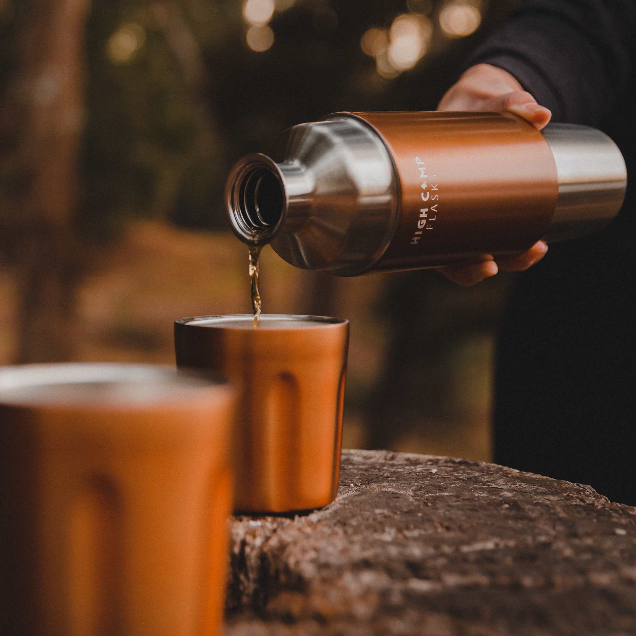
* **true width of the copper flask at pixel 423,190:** 8.6 centimeters
